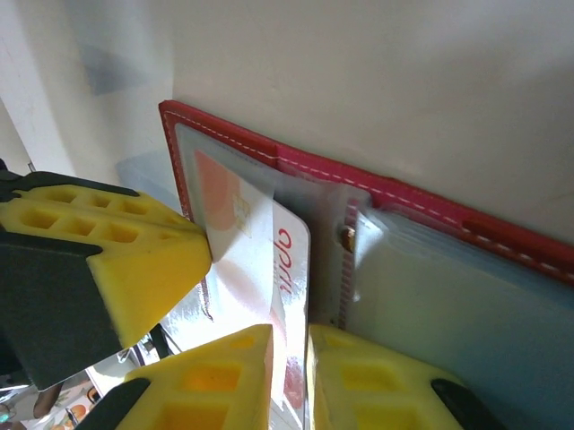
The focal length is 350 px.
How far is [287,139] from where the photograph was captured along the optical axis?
8.2 centimetres

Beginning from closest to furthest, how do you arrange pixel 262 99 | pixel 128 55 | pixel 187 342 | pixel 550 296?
pixel 550 296 < pixel 262 99 < pixel 128 55 < pixel 187 342

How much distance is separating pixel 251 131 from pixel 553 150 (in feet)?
0.21

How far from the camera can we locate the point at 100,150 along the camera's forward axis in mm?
210

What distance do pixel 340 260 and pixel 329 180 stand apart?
0.059 feet

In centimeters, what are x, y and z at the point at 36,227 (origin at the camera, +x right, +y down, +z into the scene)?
(-7.8, 0.4, 10.9)

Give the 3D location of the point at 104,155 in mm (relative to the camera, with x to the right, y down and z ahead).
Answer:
(-107, -35, 207)

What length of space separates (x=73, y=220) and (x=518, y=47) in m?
0.12

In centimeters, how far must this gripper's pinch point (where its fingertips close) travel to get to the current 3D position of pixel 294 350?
0.9

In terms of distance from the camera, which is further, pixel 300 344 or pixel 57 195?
pixel 57 195

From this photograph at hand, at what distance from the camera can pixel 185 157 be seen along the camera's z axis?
114 millimetres

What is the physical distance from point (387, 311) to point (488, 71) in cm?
4.8

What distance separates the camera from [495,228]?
0.176 feet

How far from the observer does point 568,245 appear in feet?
0.16

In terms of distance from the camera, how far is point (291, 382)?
112 millimetres

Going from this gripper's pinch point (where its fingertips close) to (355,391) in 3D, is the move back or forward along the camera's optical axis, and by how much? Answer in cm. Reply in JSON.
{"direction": "back", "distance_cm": 3.4}

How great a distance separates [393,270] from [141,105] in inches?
4.56

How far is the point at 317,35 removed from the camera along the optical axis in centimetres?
6.4

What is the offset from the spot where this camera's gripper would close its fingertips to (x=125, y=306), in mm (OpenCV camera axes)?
(-50, -6, 12)

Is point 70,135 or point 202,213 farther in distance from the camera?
point 70,135

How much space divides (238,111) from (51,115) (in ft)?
0.85

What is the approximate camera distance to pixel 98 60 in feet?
0.49

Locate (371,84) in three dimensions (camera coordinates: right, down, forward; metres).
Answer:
(0.015, -0.022, 0.060)

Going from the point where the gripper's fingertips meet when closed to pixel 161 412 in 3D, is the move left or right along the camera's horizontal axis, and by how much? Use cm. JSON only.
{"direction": "left", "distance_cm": 2.2}

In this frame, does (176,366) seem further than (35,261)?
No

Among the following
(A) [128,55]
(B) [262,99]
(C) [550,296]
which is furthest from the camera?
(A) [128,55]

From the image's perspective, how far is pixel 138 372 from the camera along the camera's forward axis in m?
0.07
